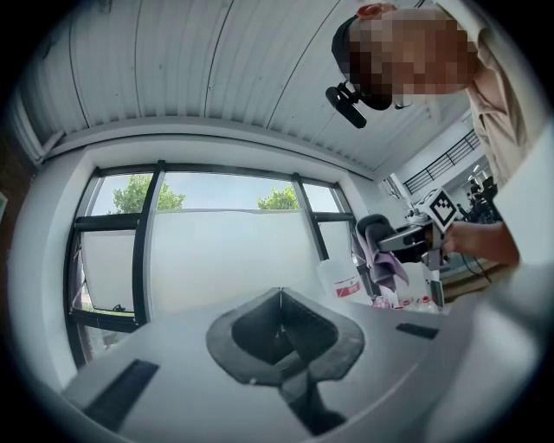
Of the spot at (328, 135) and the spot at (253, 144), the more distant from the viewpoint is the spot at (328, 135).
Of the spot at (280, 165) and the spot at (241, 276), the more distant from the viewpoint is the spot at (280, 165).
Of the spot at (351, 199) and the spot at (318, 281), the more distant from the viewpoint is the spot at (351, 199).
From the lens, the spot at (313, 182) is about 2.02 m away.
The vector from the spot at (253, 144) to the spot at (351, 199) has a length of 1.74 m.
